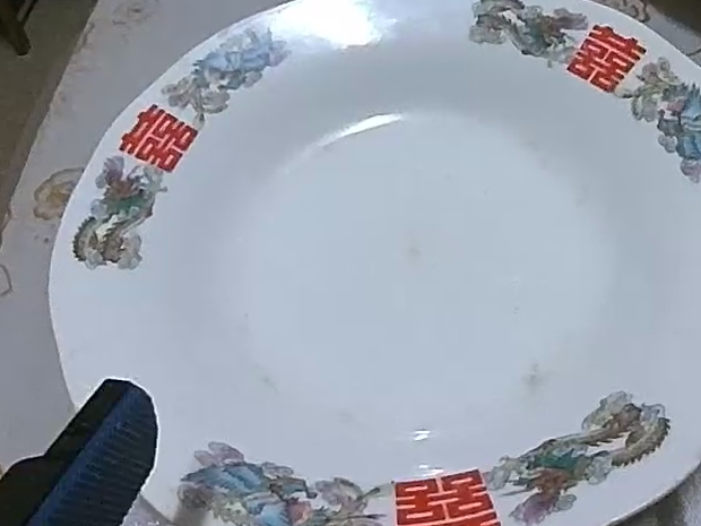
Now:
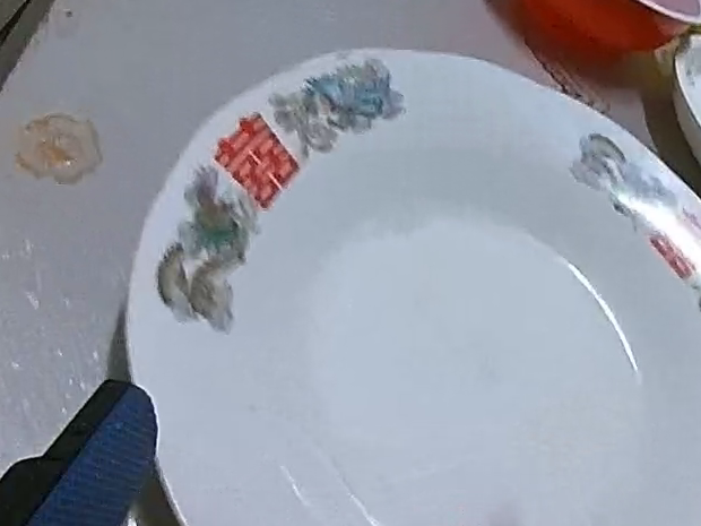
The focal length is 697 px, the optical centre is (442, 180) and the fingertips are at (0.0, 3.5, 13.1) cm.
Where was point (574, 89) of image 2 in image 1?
out of view
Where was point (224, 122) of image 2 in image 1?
[126, 120]
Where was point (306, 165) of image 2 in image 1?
[204, 127]
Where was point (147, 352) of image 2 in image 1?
[65, 303]
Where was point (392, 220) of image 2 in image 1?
[299, 145]
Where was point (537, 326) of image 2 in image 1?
[463, 192]
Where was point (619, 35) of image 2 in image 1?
out of view
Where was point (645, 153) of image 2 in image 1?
out of view
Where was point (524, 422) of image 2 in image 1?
[449, 285]
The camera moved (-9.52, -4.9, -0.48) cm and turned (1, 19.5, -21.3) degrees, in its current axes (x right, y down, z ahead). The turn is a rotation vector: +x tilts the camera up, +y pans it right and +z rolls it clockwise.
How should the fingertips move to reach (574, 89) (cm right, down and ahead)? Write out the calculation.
In image 1: out of view, so can't triangulate
Depth ≈ 32.3 cm
Right of the camera ≈ 6.3 cm
Down from the camera ≈ -4.3 cm
From the fingertips = (right, down, depth) - fingertips = (6.3, -4.3, 32.3) - (0.0, 3.5, 13.1) = (6.3, -7.8, 19.2) cm
Would closing now pinch that exact spot? no
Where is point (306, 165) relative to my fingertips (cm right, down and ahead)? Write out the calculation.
In image 1: (204, 127)
Lens distortion: small
With the camera's turn undone = (204, 127) rotated by (-1, -19.5, 21.3) degrees = (-58, -18)
Shift in x = -58 - 306 = -364 px
Pixels from centre = -58 - 442 = -500 px
Depth = (focal length · move right - pixels from centre · move ahead) / shift = (697 · (-9.52) - (-500) · (-0.48)) / (-364) = (-6635.44 - 240) / (-364) = -6875.44 / (-364) = 18.9 cm
Right of the camera = (x - centre x) · depth / focal length = (306 - 442) · 18.9 / 697 = -3.7 cm
Down from the camera = (y - centre y) · depth / focal length = (165 - 180) · 18.9 / 697 = -0.4 cm
From the fingertips = (right, down, depth) - fingertips = (-3.7, -0.4, 18.9) - (0.0, 3.5, 13.1) = (-3.7, -3.9, 5.8) cm
Would closing now pinch that exact spot? no
